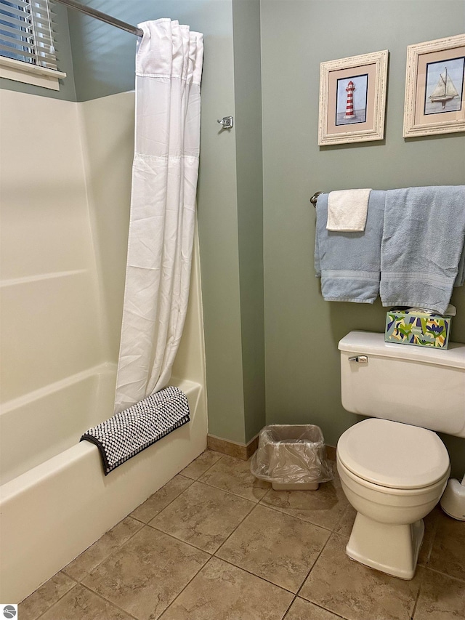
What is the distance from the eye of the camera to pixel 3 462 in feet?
6.37

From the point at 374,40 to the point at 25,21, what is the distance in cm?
158

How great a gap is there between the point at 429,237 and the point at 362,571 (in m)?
1.23

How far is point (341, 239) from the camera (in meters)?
1.77

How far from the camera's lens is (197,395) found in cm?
217

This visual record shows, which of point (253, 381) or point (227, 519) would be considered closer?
point (227, 519)

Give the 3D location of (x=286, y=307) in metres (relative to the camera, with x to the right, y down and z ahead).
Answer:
(0.27, -0.01, 2.10)

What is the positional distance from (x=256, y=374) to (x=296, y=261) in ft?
1.99

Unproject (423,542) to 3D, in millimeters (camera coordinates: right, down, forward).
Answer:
(733, 890, 1645)

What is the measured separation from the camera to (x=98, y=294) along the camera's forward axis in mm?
2404

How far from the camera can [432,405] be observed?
1.64 metres

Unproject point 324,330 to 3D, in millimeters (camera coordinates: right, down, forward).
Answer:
(433, 96, 2023)

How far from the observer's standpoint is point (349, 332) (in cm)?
195

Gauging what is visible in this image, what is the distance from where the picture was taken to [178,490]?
197cm

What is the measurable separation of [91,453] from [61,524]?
0.25 metres

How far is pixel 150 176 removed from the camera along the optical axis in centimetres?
178

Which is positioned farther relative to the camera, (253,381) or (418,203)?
(253,381)

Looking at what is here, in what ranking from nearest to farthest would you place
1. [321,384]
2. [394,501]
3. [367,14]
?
[394,501] < [367,14] < [321,384]

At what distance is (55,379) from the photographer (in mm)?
2203

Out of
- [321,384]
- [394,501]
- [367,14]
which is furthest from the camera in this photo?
[321,384]

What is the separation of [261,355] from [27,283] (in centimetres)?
119

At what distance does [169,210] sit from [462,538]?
176cm

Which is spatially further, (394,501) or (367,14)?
(367,14)
